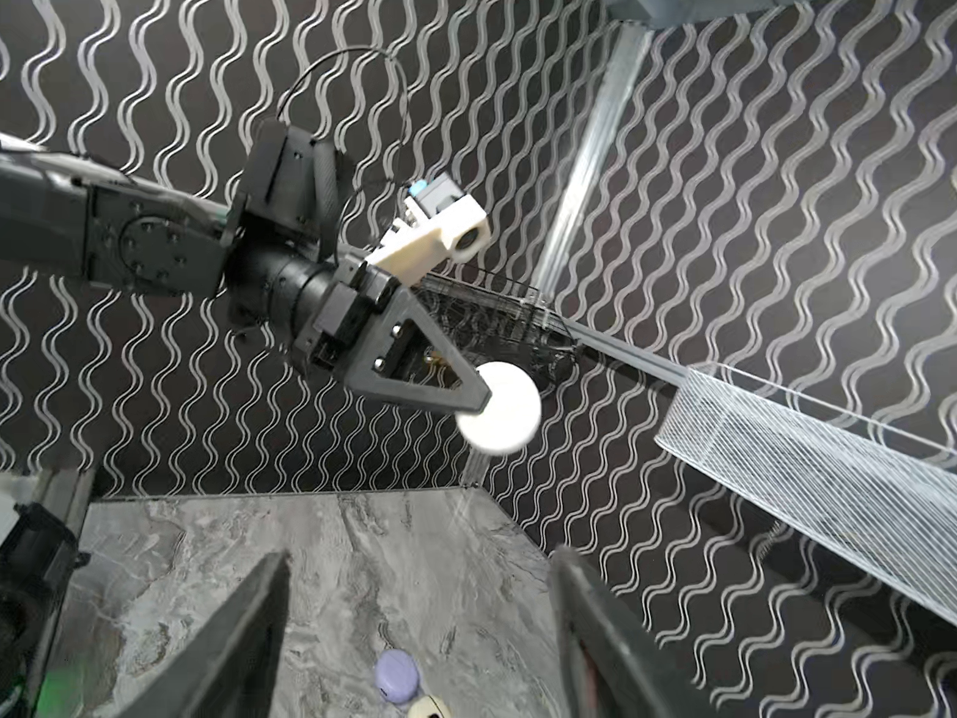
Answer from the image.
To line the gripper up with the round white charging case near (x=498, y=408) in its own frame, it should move 47 mm right and 48 mm down.
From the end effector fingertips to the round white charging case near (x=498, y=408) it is 144 mm.
